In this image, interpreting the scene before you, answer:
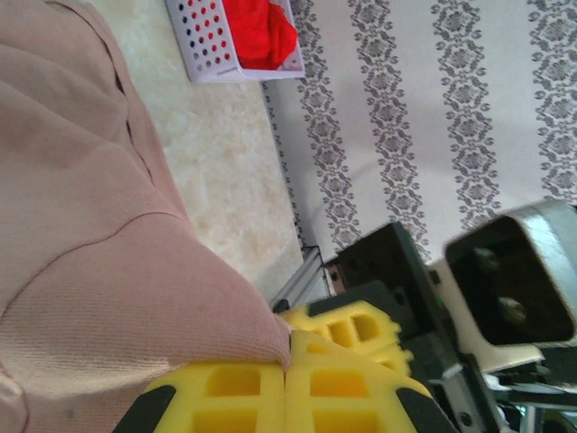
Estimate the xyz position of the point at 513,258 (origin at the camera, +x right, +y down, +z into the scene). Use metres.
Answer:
(0.079, 0.013, 0.120)

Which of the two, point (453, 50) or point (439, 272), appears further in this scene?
point (453, 50)

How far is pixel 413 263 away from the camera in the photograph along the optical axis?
6.37 inches

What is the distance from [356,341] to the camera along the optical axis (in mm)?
140

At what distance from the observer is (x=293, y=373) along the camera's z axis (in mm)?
69

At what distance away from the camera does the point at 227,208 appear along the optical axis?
520 mm

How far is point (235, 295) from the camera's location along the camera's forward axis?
0.084 m

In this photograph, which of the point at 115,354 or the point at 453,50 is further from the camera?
the point at 453,50

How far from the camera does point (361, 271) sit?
0.185m

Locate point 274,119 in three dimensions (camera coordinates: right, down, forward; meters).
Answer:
(-0.017, -0.217, 0.769)

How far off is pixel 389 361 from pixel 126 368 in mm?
103

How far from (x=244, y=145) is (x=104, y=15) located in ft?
0.882

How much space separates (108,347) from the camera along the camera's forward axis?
7.6cm

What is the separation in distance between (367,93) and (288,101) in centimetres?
16.3

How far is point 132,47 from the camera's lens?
394 mm

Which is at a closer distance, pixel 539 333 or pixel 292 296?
pixel 539 333

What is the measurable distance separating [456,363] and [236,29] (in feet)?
1.670

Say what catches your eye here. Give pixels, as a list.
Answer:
- pink cloth (90, 271)
